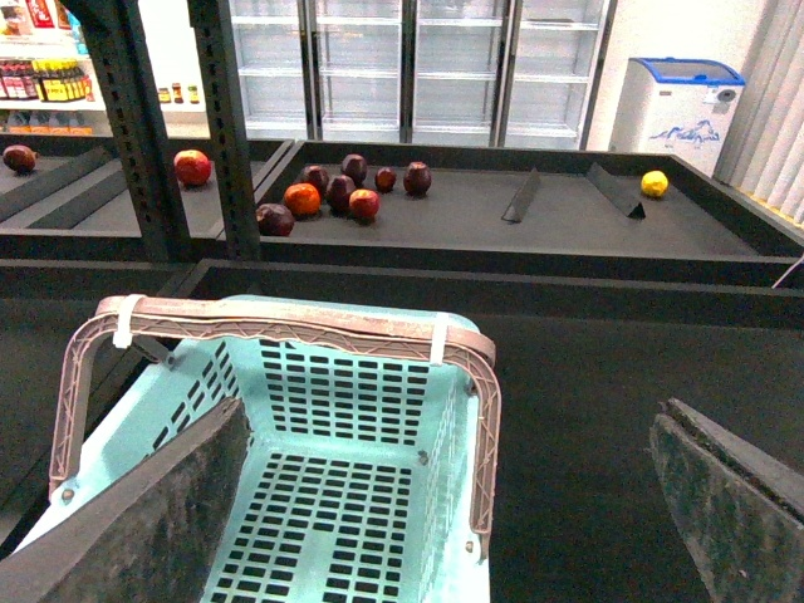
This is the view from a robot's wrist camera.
Operator: Tell me whether the handle sits left of the fingers. (yes/no)
Robot: Yes.
Operator: Distance the end effector must still advance to draw even with the handle? Answer in a sentence.
Robot: To be level with the handle, the gripper must still advance 203 mm.
